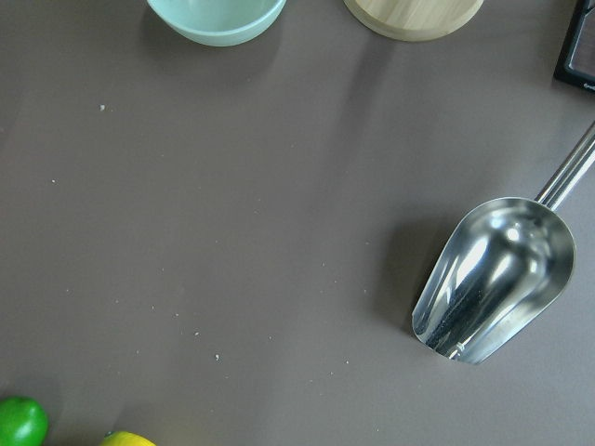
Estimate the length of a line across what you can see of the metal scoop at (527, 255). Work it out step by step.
Real span ≈ 9.4 cm
Endpoints: (483, 204), (559, 292)
Span in pixels = √((559 − 483)² + (292 − 204)²) = 116 px
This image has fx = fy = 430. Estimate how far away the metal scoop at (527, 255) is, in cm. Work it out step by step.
Depth = focal length × real span / span in pixels = 430 × 9.4 / 116 = 34.8 cm
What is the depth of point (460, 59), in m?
0.410
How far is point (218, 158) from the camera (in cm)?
39.9
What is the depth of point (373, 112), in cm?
40.4
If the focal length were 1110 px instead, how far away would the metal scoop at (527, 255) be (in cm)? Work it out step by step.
Depth = focal length × real span / span in pixels = 1110 × 9.4 / 116 = 89.9 cm
